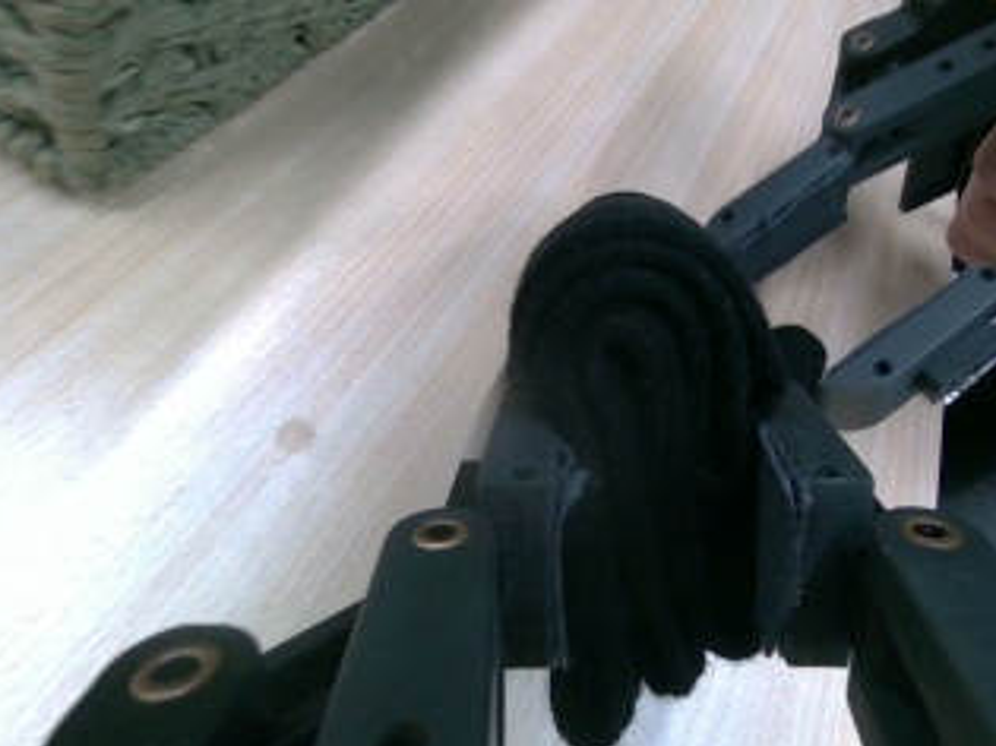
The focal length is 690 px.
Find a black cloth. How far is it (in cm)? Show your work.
Location: (643, 361)
Edges: (625, 193), (688, 689)
Apparent span = sqrt((688 - 625)**2 + (689 - 193)**2) = 500 px
Real span ~ 6.4 cm
Distance = focal length * real span / apparent span = 690 * 6.4 / 500 = 8.8 cm
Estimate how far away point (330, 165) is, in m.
0.15
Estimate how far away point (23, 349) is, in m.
0.10
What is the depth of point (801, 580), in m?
0.07
